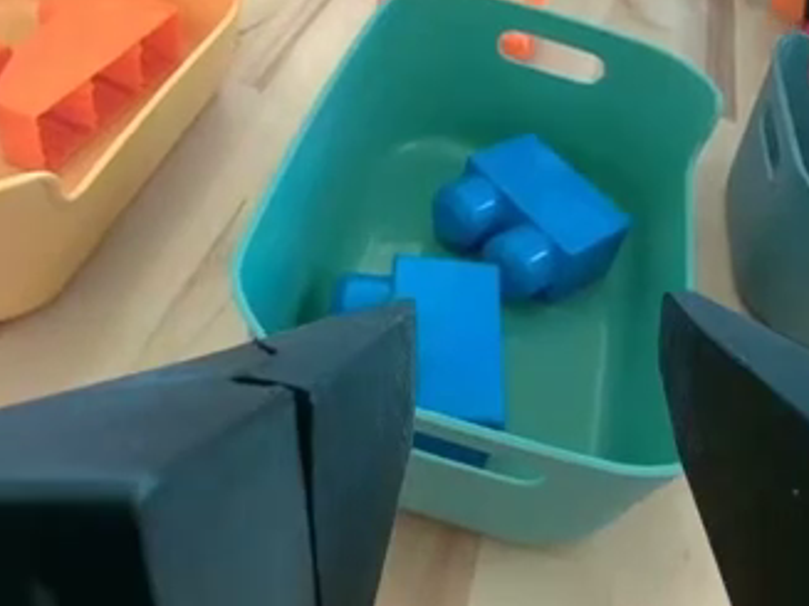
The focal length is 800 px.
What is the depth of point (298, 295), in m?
0.276
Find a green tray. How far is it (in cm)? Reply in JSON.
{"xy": [431, 97], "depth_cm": 36.6}
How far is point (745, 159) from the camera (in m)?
0.388
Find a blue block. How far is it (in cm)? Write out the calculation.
Location: (523, 211)
Edges: (465, 168), (594, 280)
Size in pixels = √((594 - 465)² + (280 - 168)²) = 171 px
True size ≈ 7.1 cm
Depth = focal length · true size / size in pixels = 800 · 7.1 / 171 = 33.2 cm
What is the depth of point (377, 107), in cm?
34.2
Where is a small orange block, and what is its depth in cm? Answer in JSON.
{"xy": [105, 48], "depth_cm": 33.4}
